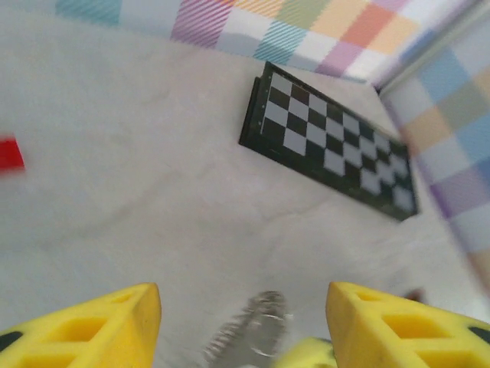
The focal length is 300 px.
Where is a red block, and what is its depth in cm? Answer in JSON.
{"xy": [12, 161], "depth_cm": 30.4}
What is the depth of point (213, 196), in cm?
41.4
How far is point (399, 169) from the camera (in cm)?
58.5
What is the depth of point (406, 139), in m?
0.81
